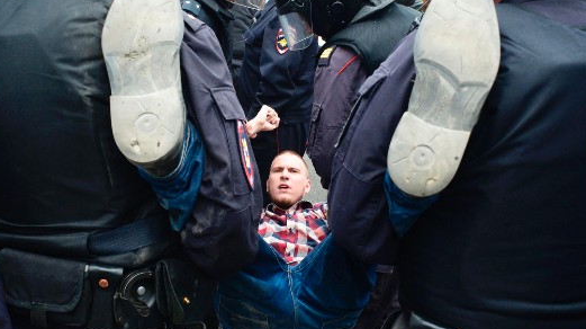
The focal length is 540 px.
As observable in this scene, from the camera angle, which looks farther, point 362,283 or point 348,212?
point 362,283

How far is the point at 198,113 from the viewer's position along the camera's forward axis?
1.34m

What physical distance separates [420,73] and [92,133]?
2.53ft

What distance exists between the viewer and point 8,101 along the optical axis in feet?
4.13

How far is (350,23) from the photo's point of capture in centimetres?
290

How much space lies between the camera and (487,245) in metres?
1.26

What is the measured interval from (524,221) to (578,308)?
10.5 inches

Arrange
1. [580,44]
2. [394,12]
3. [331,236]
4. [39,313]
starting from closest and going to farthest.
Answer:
1. [580,44]
2. [39,313]
3. [331,236]
4. [394,12]

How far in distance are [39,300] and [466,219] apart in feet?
3.50

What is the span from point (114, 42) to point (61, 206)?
1.45 ft

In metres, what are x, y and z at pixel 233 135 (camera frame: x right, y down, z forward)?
(-0.16, -0.08, 1.42)

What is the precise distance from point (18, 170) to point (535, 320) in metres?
1.29

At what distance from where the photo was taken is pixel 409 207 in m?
1.32

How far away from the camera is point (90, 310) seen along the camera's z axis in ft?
4.51

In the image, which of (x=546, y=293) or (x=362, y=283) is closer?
(x=546, y=293)

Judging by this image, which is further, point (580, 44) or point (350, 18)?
point (350, 18)

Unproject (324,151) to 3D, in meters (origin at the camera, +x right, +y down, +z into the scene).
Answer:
(0.16, -0.07, 2.75)

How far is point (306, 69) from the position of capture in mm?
3677

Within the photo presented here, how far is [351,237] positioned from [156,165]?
1.82 ft

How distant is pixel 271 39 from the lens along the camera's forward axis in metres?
3.44

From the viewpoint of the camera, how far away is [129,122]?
1.18 metres

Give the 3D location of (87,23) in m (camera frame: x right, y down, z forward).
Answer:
(-0.48, -0.33, 1.24)

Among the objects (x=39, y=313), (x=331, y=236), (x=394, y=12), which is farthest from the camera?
(x=394, y=12)
